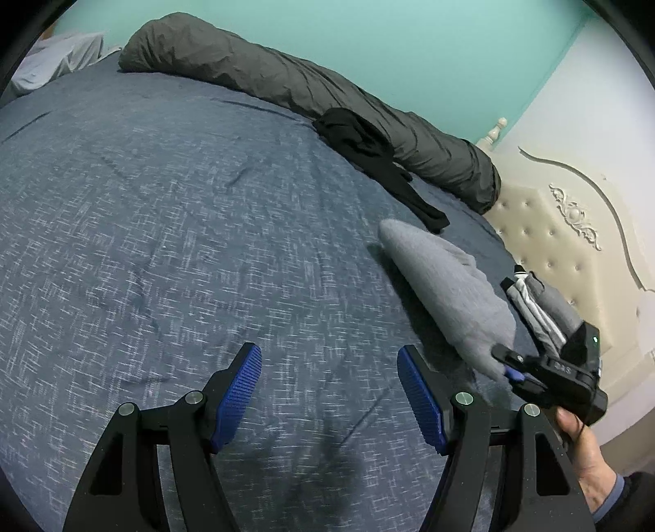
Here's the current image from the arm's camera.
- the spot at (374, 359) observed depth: 257mm
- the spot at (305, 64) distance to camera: 670mm
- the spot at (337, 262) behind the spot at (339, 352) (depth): 75mm
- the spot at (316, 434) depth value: 180mm
